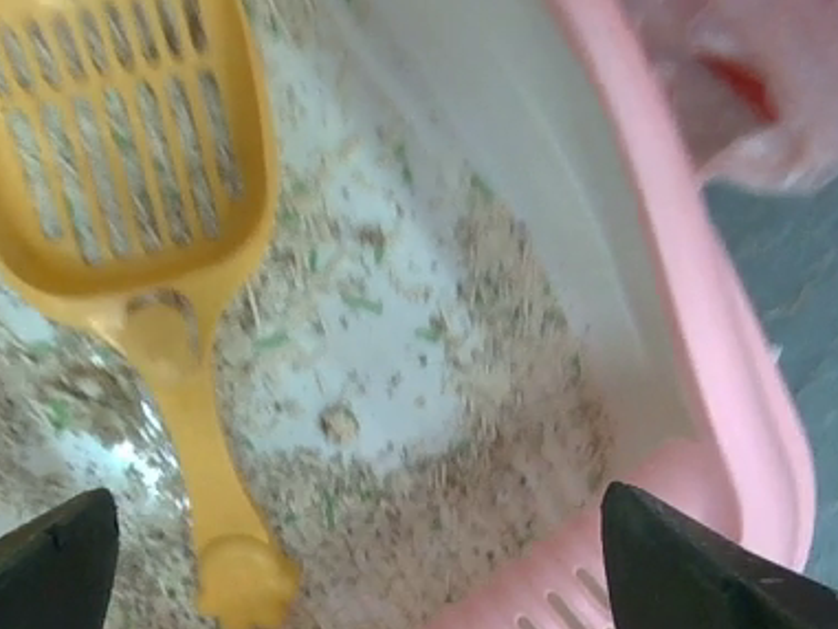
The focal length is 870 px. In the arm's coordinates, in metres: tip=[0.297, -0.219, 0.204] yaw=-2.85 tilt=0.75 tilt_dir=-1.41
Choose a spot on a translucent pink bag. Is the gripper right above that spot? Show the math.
Translucent pink bag: pixel (832, 20)
Spot straight below the gripper: (300, 395)
Gap right in the picture ≈ 0.095 m
Gap up in the picture ≈ 0.091 m
Picture right, in the arm's axes = (cos(yaw), sin(yaw)) = (cos(-2.85), sin(-2.85)) = (-0.958, -0.287)
Picture up, in the arm's axes = (-sin(yaw), cos(yaw)) = (0.287, -0.958)
Move = gap right × picture right + gap up × picture up = 0.095 × (-0.958, -0.287) + 0.091 × (0.287, -0.958) = (-0.065, -0.114) m
New position = tip + move = (0.297, -0.219) + (-0.065, -0.114) = (0.232, -0.333) m
Length of the move = √((-0.065)² + (-0.114)²) = 0.131 m
Lined up (within 0.02 m)? 0.131 ≥ 0.02, so no
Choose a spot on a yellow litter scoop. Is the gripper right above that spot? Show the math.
Yellow litter scoop: pixel (104, 124)
Spot straight below the gripper: (300, 395)
Gap right in the picture ≈ -0.067 m
Gap up in the picture ≈ 0.097 m
Picture right, in the arm's axes = (cos(yaw), sin(yaw)) = (cos(-2.85), sin(-2.85)) = (-0.958, -0.287)
Picture up, in the arm's axes = (-sin(yaw), cos(yaw)) = (0.287, -0.958)
Move = gap right × picture right + gap up × picture up = -0.067 × (-0.958, -0.287) + 0.097 × (0.287, -0.958) = (0.092, -0.074) m
New position = tip + move = (0.297, -0.219) + (0.092, -0.074) = (0.389, -0.293) m
Length of the move = √(0.092² + (-0.074)²) = 0.118 m
Lined up (within 0.02 m)? 0.118 ≥ 0.02, so no
